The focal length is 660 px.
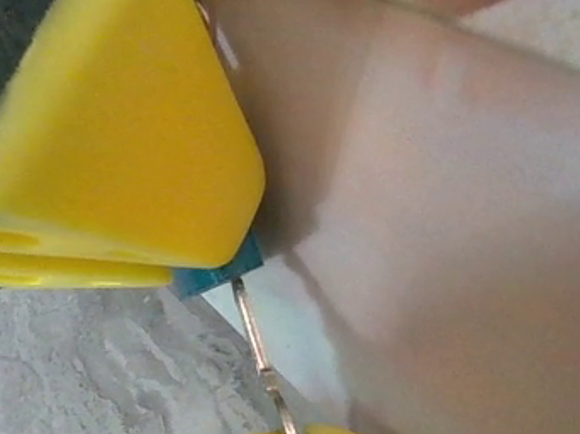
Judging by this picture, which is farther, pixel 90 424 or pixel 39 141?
pixel 90 424

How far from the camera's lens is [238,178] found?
0.282 feet

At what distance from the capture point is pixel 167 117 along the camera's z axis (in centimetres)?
7.2

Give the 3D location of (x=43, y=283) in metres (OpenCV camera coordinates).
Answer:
(-0.041, 0.011, 0.110)

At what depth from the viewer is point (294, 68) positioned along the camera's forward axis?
87 millimetres

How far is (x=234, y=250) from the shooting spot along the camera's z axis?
0.09m

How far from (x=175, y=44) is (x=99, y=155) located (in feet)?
0.05

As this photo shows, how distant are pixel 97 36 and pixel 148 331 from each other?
6.62 inches

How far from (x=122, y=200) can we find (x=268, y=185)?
0.03 m

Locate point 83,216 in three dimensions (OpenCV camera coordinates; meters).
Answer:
(-0.020, 0.000, 0.065)

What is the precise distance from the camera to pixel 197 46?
0.07 metres

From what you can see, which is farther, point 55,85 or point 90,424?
point 90,424

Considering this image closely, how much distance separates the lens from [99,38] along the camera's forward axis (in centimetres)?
6.2

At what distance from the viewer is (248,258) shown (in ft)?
0.30

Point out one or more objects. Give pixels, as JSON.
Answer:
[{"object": "box wall", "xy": [555, 250]}, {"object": "thin metal key", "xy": [263, 358]}, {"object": "small blue padlock", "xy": [228, 275]}]

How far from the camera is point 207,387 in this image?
200 mm

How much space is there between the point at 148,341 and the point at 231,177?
144 millimetres
